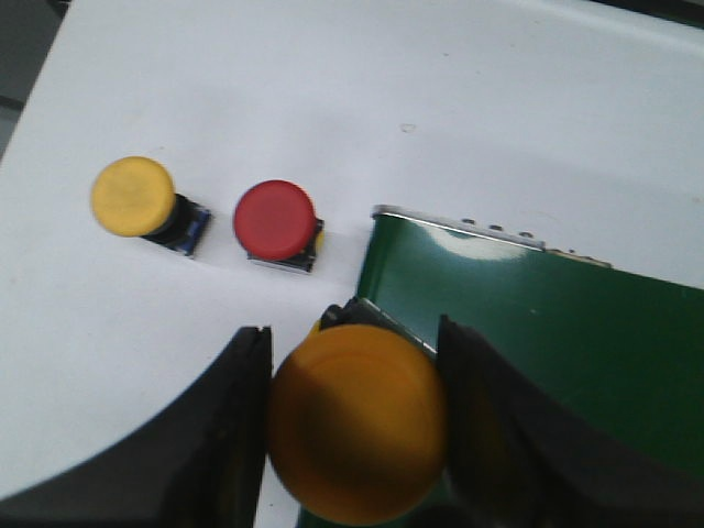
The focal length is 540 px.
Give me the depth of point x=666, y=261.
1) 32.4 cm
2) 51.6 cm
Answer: 1
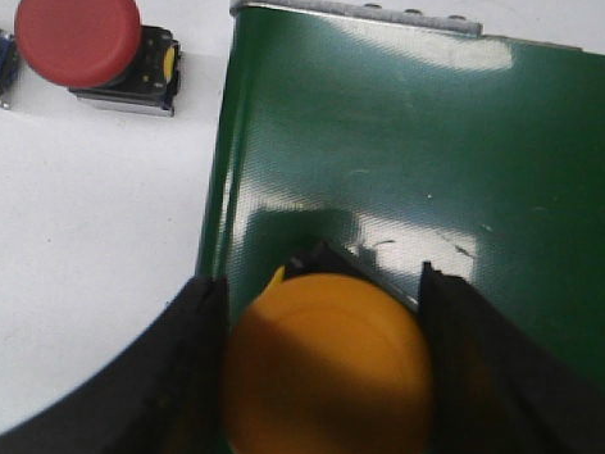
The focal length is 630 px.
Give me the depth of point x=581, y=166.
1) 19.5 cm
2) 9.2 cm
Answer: 1
